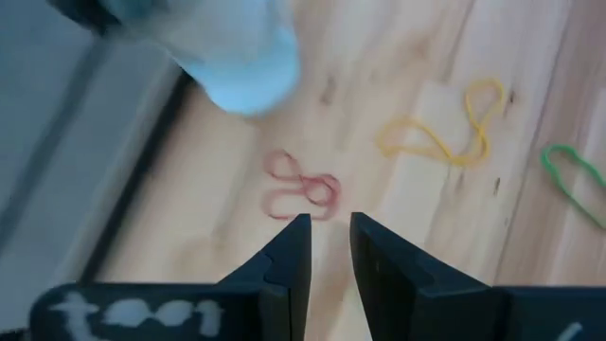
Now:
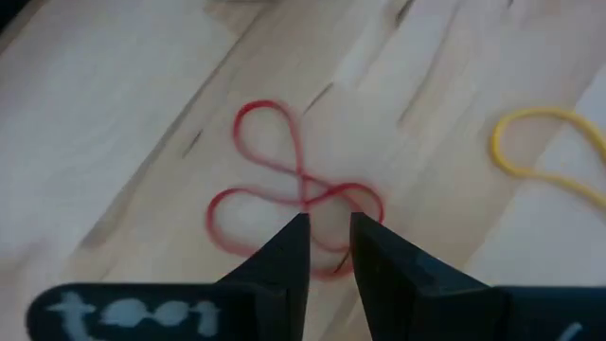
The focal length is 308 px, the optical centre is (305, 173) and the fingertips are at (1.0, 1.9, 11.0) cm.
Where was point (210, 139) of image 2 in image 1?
[256, 174]
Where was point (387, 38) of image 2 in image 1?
[323, 112]
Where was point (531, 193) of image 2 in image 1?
[403, 160]
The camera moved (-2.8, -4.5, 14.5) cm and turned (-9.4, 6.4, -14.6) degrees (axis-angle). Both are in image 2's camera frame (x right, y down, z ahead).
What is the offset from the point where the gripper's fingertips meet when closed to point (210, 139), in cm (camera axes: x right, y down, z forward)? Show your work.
Same point in image 1: (256, 174)
Lens distortion: small
Without the rotation = (256, 174) rotated by (9.4, -6.4, 14.6) degrees = (227, 105)
Disparity in y = 105 - 139 = -34 px
Pixels from centre = 105 - 173 = -68 px
Depth = (focal length * move down - pixels from centre * move ahead) / disparity = (308 * (-4.5) - (-68) * 14.5) / (-34) = (-1386 - (-986)) / (-34) = -400 / (-34) = 11.8 cm
Right of the camera = (x - centre x) * depth / focal length = (210 - 305) * 11.8 / 308 = -3.6 cm
Down from the camera = (y - centre y) * depth / focal length = (139 - 173) * 11.8 / 308 = -1.3 cm
From the fingertips = (right, down, depth) - fingertips = (-3.6, -1.3, 11.8) - (1.0, 1.9, 11.0) = (-4.6, -3.2, 0.8) cm
Would the fingertips close on that exact spot? no
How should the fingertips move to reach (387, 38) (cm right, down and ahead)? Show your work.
Same point in image 1: (323, 112)
Lens distortion: small
Without the rotation = (323, 112) rotated by (9.4, -6.4, 14.6) degrees = (311, 61)
Disparity in x = 311 - 387 = -76 px
Pixels from centre = 311 - 305 = 6 px
Depth = (focal length * move right - pixels from centre * move ahead) / disparity = (308 * (-2.8) - 6 * 14.5) / (-76) = (-862.4 - 87) / (-76) = -949.4 / (-76) = 12.5 cm
Right of the camera = (x - centre x) * depth / focal length = (387 - 305) * 12.5 / 308 = 3.3 cm
Down from the camera = (y - centre y) * depth / focal length = (38 - 173) * 12.5 / 308 = -5.5 cm
From the fingertips = (right, down, depth) - fingertips = (3.3, -5.5, 12.5) - (1.0, 1.9, 11.0) = (2.3, -7.4, 1.5) cm
Would the fingertips close on that exact spot? no
